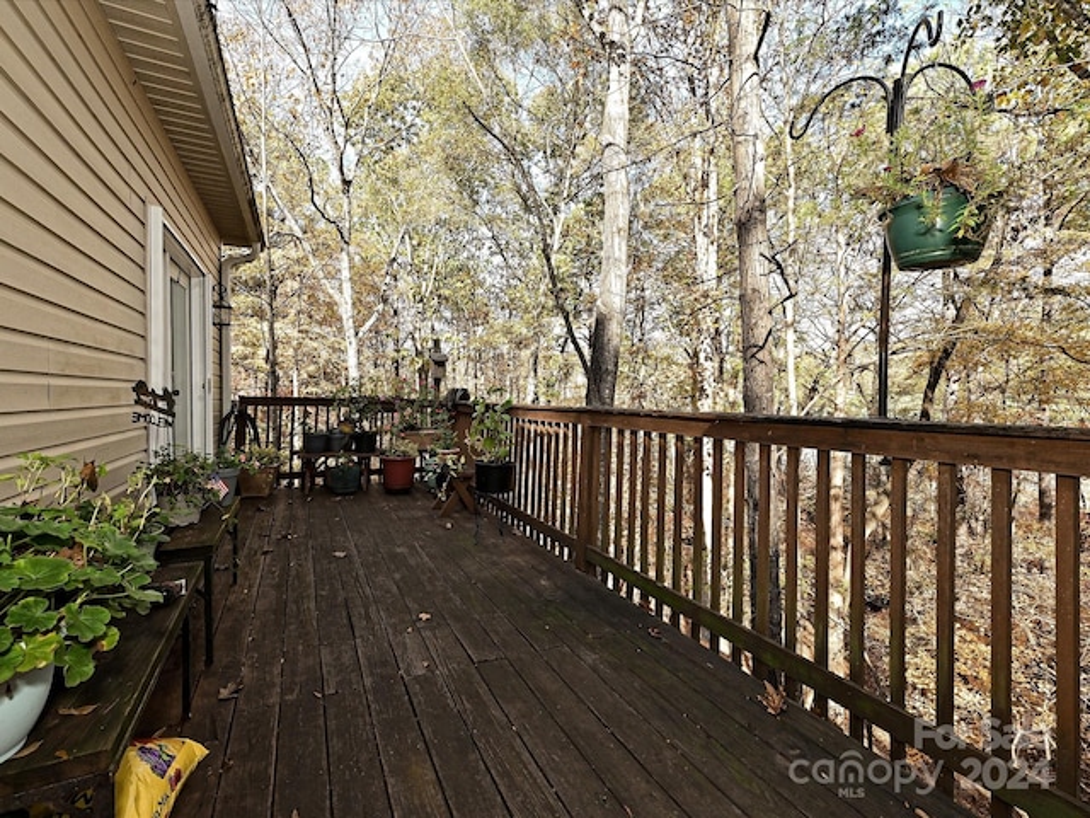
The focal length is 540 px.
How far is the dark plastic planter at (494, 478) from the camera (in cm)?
383.8
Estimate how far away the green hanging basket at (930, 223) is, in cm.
176.8
